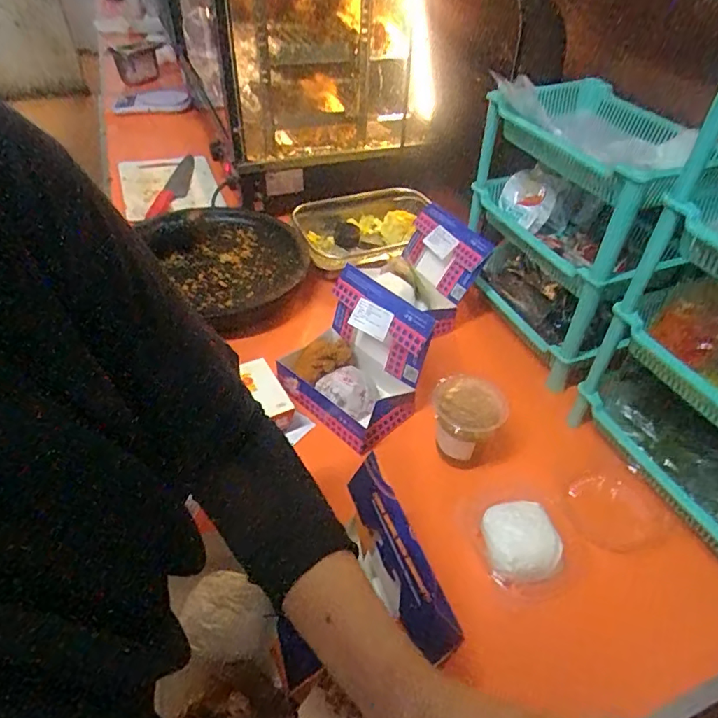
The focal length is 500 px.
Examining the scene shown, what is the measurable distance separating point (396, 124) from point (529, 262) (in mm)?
483

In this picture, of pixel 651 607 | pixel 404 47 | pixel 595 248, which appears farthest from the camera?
pixel 404 47

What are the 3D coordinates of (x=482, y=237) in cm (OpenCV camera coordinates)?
(20.1, -19.7, 82.1)

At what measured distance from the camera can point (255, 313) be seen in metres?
0.848

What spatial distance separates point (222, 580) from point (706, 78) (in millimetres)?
954

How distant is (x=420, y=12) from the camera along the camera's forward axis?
1.000 metres

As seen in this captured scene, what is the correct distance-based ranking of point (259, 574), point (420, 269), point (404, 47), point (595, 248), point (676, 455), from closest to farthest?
point (259, 574), point (676, 455), point (595, 248), point (420, 269), point (404, 47)

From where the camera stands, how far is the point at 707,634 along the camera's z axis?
52.7 cm

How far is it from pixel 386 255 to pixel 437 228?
0.106 m

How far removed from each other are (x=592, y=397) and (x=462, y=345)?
224 mm

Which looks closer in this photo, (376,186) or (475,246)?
(475,246)

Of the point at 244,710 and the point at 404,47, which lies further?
the point at 404,47

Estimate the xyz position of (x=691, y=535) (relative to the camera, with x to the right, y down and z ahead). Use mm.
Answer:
(374, 198, 568)

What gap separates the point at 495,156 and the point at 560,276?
26.9cm

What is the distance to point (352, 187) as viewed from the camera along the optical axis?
108.5 cm

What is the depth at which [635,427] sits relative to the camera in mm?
663

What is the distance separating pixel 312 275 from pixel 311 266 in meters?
0.016

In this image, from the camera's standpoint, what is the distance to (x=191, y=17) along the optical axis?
0.902 m

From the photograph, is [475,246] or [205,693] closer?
[205,693]

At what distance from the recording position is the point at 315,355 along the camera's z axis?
0.739 m

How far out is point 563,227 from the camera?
0.816m

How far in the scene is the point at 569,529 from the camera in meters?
0.591

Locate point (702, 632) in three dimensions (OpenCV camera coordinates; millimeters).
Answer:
(360, 287, 528)
